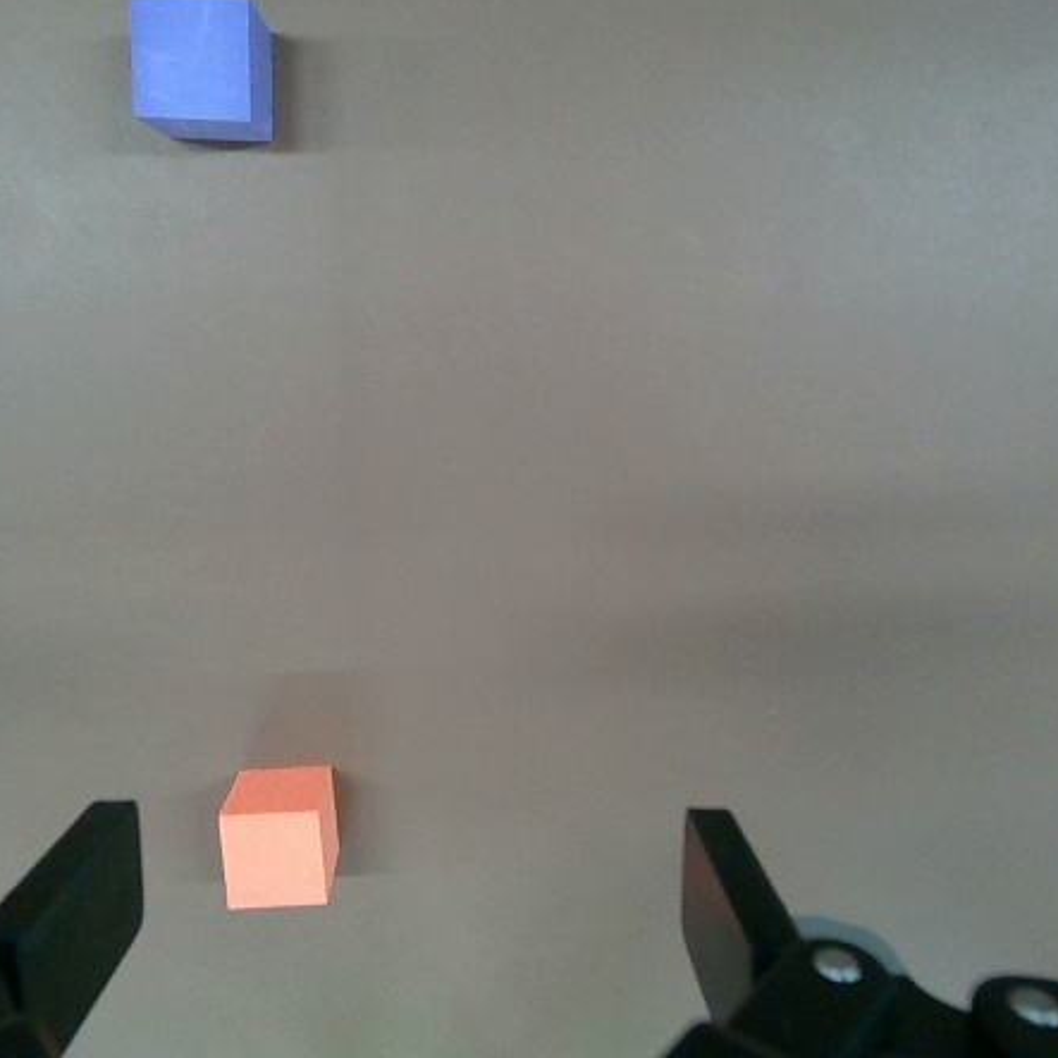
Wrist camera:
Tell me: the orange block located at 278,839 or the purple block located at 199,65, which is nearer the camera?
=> purple block
